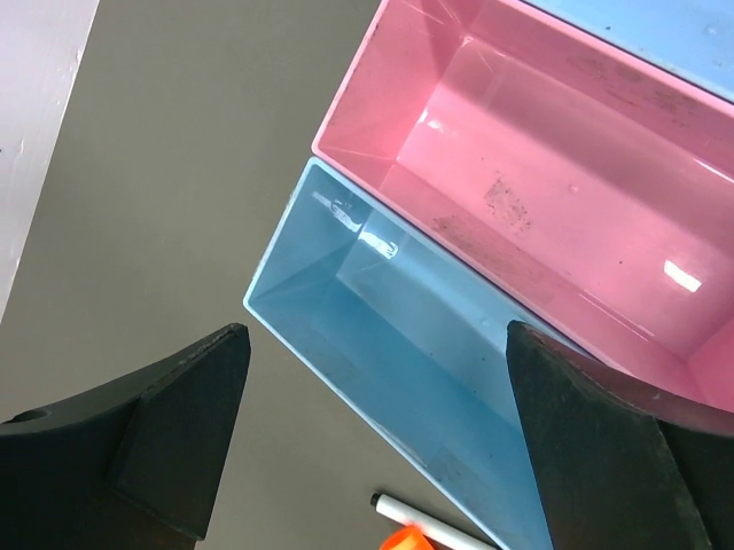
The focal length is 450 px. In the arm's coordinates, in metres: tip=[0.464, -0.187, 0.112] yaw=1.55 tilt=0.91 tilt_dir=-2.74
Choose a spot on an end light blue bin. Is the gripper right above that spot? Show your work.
End light blue bin: pixel (385, 315)
Going straight down, the gripper lands at: (456, 304)
Offset right in the picture ≈ -0.039 m
Offset up in the picture ≈ -0.009 m
Picture right, in the arm's axes = (cos(yaw), sin(yaw)) = (cos(1.55), sin(1.55)) = (0.021, 1.000)
Picture up, in the arm's axes = (-sin(yaw), cos(yaw)) = (-1.000, 0.021)
Move = offset right × picture right + offset up × picture up = -0.039 × (0.021, 1.000) + (-0.009) × (-1.000, 0.021) = (0.008, -0.039) m
New position = tip + move = (0.464, -0.187) + (0.008, -0.039) = (0.472, -0.226) m
Distance to move = √(0.008² + (-0.039)²) = 0.040 m
Lined up (within 0.02 m)? 0.040 ≥ 0.02, so no
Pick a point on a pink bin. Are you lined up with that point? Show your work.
Pink bin: pixel (569, 166)
Going straight down, the gripper lands at: (456, 304)
Offset right in the picture ≈ 0.051 m
Offset up in the picture ≈ 0.062 m
Picture right, in the arm's axes = (cos(yaw), sin(yaw)) = (cos(1.55), sin(1.55)) = (0.021, 1.000)
Picture up, in the arm's axes = (-sin(yaw), cos(yaw)) = (-1.000, 0.021)
Move = offset right × picture right + offset up × picture up = 0.051 × (0.021, 1.000) + 0.062 × (-1.000, 0.021) = (-0.061, 0.052) m
New position = tip + move = (0.464, -0.187) + (-0.061, 0.052) = (0.403, -0.135) m
Distance to move = √((-0.061)² + 0.052²) = 0.080 m
Lined up (within 0.02 m)? 0.080 ≥ 0.02, so no
